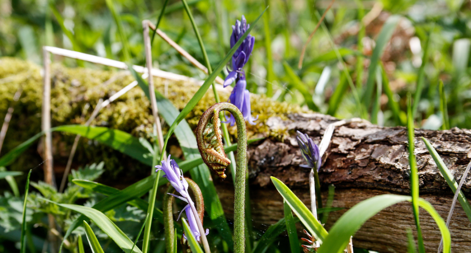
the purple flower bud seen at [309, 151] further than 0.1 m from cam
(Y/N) Y
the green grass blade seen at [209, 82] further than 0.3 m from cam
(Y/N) N
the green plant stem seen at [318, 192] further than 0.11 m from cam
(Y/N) Y
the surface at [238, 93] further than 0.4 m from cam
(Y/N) N
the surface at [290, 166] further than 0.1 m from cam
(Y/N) Y
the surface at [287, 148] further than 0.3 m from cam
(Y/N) N
